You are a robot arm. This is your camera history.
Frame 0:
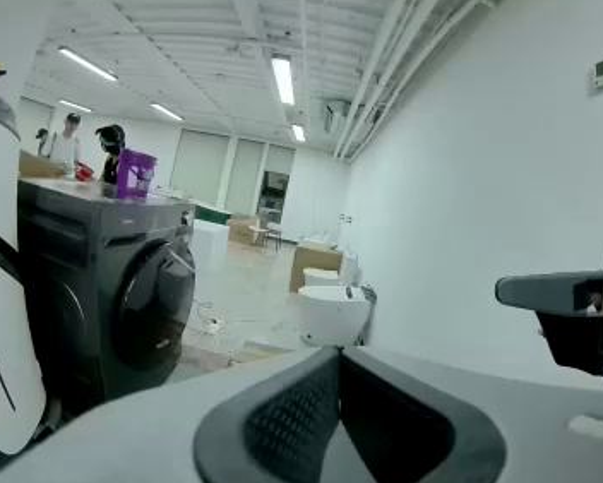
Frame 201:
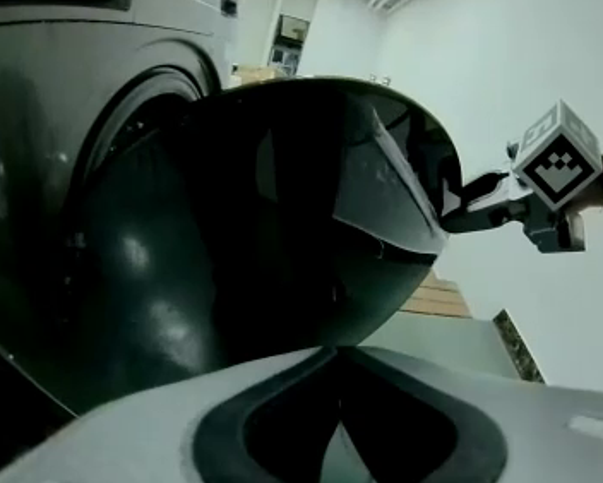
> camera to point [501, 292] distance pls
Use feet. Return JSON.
{"estimate_ft": 3.3}
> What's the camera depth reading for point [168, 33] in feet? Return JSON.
{"estimate_ft": 0.8}
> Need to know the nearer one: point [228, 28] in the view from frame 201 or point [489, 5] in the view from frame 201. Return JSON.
{"estimate": "point [228, 28] in the view from frame 201"}
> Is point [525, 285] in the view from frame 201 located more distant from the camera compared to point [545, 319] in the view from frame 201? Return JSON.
{"estimate": true}
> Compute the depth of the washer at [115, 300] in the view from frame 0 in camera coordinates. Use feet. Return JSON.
{"estimate_ft": 2.4}
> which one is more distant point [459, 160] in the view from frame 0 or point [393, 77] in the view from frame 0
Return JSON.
{"estimate": "point [393, 77] in the view from frame 0"}
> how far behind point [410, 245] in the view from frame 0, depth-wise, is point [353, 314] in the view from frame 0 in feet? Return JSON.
{"estimate_ft": 1.3}
